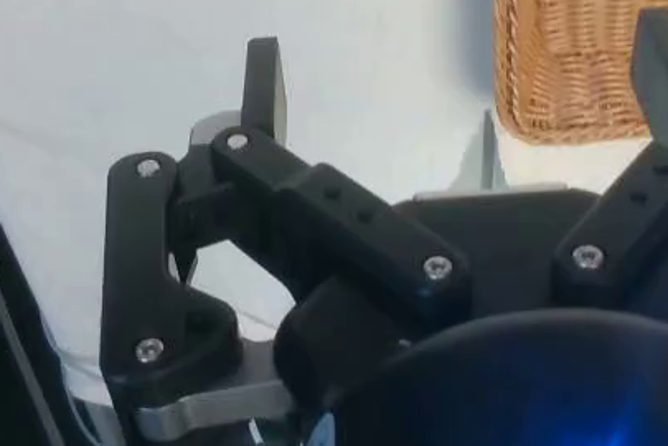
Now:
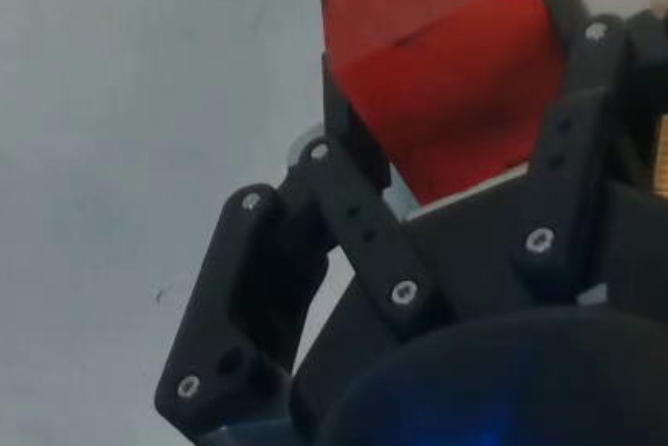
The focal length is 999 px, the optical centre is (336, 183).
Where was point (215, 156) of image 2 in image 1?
out of view
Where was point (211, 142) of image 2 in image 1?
out of view
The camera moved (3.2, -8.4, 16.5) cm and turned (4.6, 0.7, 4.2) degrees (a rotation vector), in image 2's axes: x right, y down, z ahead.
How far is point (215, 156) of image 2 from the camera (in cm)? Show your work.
In image 1: out of view, so can't triangulate
Estimated depth ≈ 45.2 cm
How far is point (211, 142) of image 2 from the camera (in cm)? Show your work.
In image 1: out of view, so can't triangulate
Estimated depth ≈ 44.7 cm
